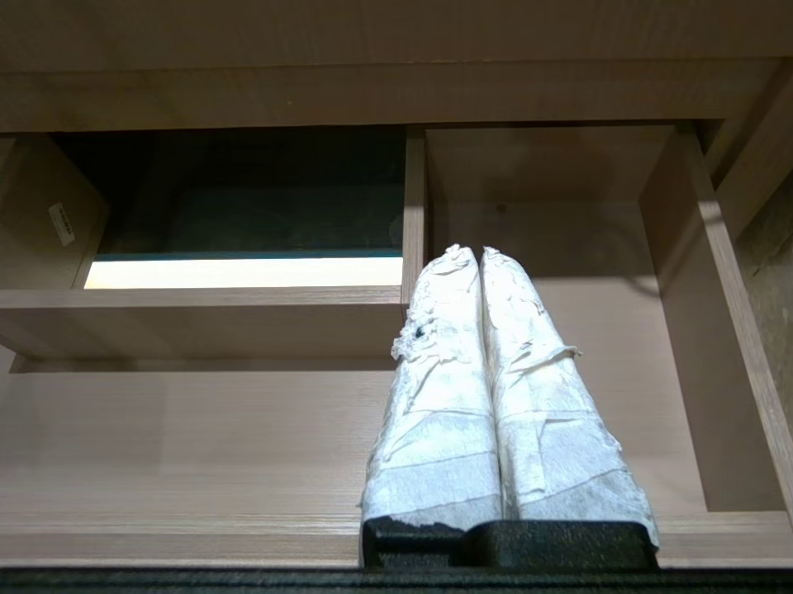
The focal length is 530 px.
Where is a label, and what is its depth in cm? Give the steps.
Location: (59, 219)
Opposite edges: (53, 205), (70, 243)
Size in the image = √((70 − 53)² + (243 − 205)²) = 42 px
Actual size ≈ 4.5 cm
Depth = focal length × actual size ÷ size in the image = 530 × 4.5 ÷ 42 = 56.8 cm
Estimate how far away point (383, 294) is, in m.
0.449
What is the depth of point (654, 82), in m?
0.435
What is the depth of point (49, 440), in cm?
51.7
